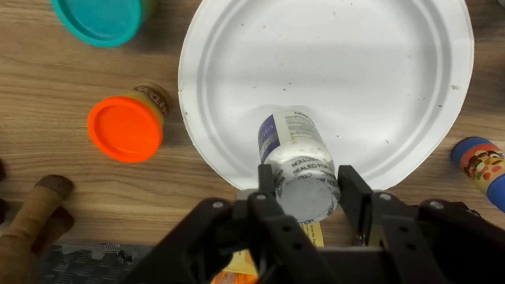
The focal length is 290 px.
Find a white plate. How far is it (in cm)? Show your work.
Position in the image: (363, 61)
Edge pixels: (179, 94), (465, 94)
Apparent size = 465 − 179 = 286 px
Real size ≈ 21.8 cm
Distance = focal length × real size / apparent size = 290 × 21.8 / 286 = 22.1 cm
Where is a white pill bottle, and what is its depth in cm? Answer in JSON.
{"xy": [293, 150], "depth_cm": 17.2}
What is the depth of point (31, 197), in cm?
27.6
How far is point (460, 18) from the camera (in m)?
0.192
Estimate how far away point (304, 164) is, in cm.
16.2
